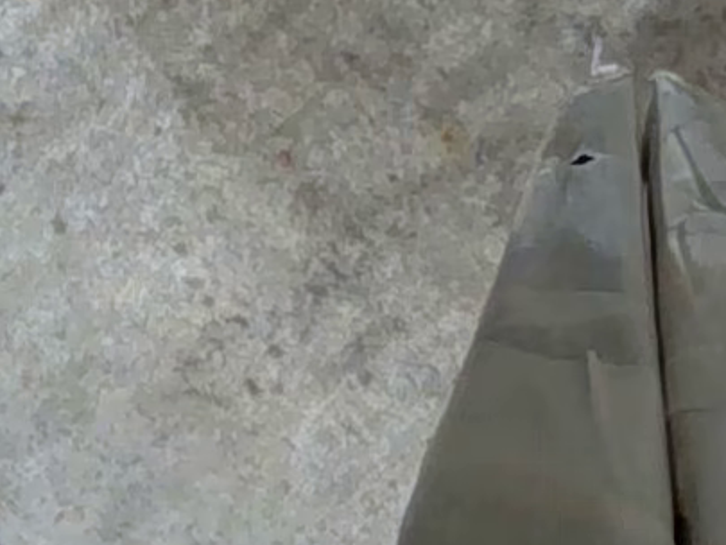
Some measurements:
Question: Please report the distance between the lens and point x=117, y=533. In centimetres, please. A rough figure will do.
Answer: 58cm from the camera.

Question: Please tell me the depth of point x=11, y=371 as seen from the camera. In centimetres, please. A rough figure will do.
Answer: Depth: 56cm.

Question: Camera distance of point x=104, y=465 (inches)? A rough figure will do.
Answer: That's 22in.

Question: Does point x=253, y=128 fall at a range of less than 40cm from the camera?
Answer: No.

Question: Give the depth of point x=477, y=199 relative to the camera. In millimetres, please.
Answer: It's roughly 497mm from the lens.

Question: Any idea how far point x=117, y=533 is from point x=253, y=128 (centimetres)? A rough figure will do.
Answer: My estimate is 21cm.

